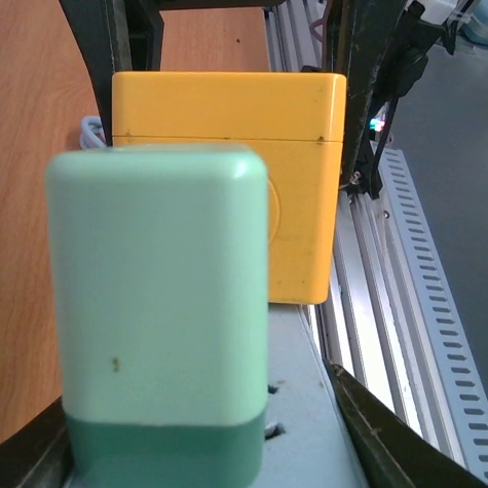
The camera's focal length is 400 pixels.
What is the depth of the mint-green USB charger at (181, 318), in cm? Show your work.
Real size ≈ 3.2 cm
Edge pixels: (57, 320), (267, 318)
Size in the image = √((267 − 57)² + (320 − 318)²) = 210 px
Depth = focal length × real size / size in the image = 400 × 3.2 / 210 = 6.1 cm
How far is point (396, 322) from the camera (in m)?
0.35
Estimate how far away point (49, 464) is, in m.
0.06
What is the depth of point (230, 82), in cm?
9.4
